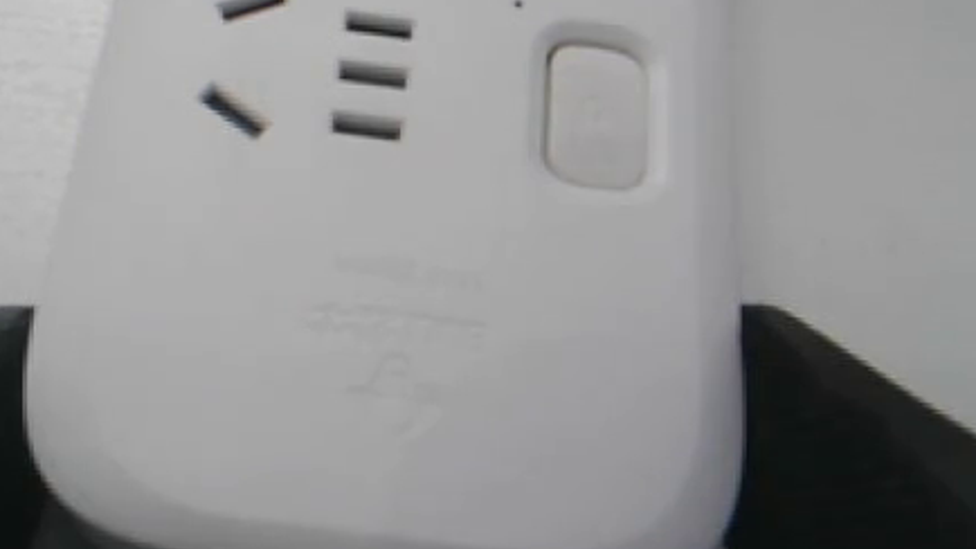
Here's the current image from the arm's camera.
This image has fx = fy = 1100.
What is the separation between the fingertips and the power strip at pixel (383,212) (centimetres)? 2.6
